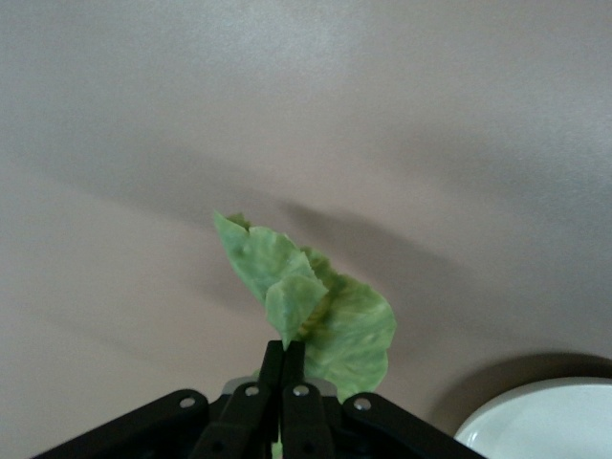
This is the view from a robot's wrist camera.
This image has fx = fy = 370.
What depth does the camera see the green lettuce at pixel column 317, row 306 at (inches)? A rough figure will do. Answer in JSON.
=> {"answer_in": 7}
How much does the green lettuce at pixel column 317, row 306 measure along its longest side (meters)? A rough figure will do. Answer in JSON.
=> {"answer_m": 0.09}
